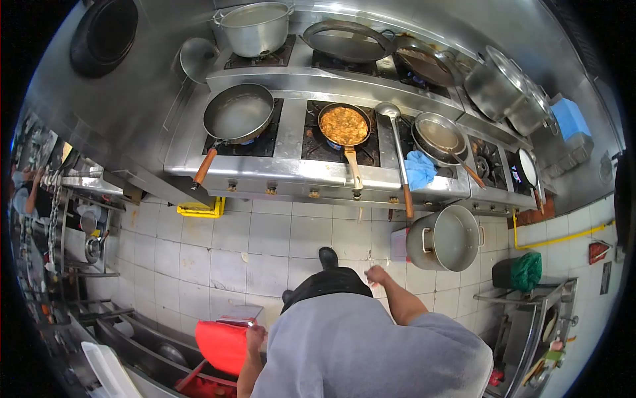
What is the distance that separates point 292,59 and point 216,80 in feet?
1.206

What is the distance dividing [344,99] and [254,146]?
0.443 m

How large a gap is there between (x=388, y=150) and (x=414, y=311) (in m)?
0.598

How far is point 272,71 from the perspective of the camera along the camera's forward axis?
30.11 inches

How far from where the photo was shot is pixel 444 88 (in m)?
0.784

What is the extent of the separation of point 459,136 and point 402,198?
38.9 centimetres

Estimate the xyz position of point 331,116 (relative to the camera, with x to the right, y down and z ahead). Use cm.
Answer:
(4.1, -32.0, 73.4)

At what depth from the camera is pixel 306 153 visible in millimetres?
734

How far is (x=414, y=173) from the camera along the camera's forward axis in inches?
28.56

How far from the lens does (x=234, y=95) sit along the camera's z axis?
2.326 feet

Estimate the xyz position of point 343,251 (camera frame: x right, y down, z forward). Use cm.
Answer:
(16.6, 36.0, 141.3)

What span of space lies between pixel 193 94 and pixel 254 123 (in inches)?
16.70

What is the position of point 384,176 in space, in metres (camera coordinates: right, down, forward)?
(0.243, -0.090, 0.738)

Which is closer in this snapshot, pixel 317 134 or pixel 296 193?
pixel 317 134

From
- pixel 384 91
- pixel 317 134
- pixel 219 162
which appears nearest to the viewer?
pixel 317 134

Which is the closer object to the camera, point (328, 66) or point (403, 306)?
point (403, 306)

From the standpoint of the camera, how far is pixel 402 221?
1.487 m

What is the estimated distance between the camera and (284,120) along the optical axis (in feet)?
2.527

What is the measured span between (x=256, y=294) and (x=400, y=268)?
3.439ft

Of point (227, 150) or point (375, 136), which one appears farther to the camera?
point (375, 136)

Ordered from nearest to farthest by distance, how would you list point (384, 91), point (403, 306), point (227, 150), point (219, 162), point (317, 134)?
point (403, 306)
point (227, 150)
point (317, 134)
point (384, 91)
point (219, 162)

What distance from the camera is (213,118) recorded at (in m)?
0.652

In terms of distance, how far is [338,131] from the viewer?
722mm
